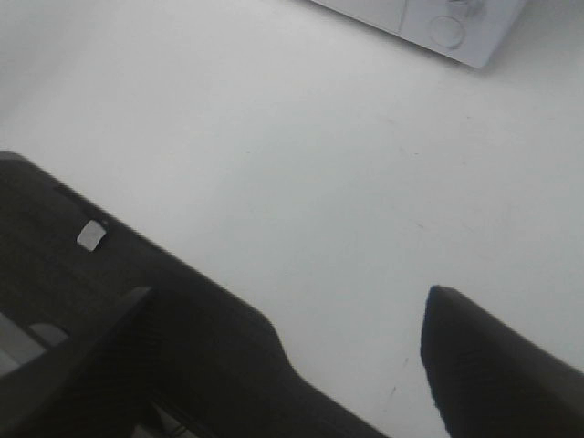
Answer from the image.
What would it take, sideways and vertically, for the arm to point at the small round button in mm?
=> 159 mm to the right, 67 mm up.
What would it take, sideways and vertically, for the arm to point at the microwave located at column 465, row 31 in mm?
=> 172 mm to the right, 67 mm up.
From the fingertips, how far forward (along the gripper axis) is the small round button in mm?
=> 372 mm.
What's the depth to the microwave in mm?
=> 436 mm.
